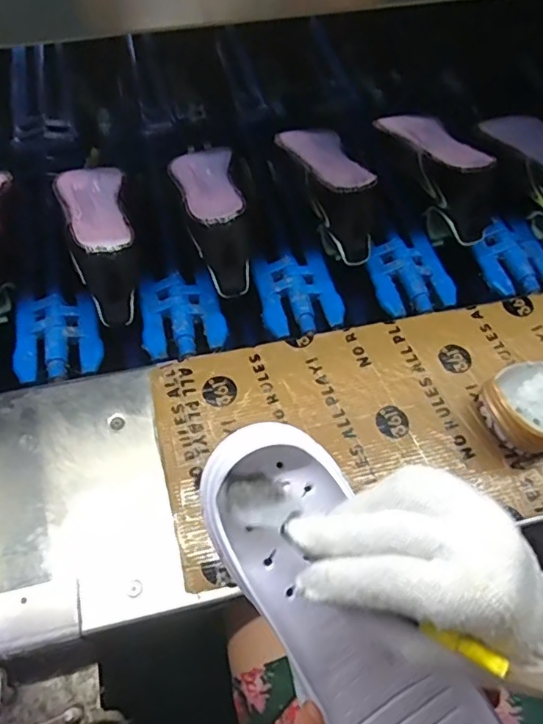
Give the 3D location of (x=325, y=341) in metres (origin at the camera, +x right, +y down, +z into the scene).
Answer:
(0.057, -0.022, 0.591)

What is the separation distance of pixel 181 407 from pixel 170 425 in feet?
0.07

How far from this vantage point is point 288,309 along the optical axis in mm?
658

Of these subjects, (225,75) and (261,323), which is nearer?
(261,323)

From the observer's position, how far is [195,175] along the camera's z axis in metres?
0.67

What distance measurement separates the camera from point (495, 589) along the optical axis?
0.23 m

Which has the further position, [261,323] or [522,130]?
[522,130]

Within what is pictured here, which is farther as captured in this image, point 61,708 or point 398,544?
point 61,708

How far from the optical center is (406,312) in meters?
0.66

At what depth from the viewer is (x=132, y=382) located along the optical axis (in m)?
0.56

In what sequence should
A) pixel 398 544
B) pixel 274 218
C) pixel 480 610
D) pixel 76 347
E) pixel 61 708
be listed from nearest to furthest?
1. pixel 480 610
2. pixel 398 544
3. pixel 61 708
4. pixel 76 347
5. pixel 274 218

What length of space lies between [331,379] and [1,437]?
0.32 m

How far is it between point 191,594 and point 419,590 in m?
0.27

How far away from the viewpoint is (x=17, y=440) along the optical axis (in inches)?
20.93

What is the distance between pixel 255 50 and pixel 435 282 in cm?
46.5

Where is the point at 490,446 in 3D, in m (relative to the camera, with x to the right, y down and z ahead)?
(0.208, 0.081, 0.536)

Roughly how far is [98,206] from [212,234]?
144 millimetres

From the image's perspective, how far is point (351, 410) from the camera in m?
0.55

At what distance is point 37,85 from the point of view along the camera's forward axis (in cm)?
82.8

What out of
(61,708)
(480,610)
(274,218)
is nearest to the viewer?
(480,610)

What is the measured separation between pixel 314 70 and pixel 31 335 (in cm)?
58.4

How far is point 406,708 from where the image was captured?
335mm

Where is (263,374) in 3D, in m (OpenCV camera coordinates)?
(-0.008, 0.012, 0.571)
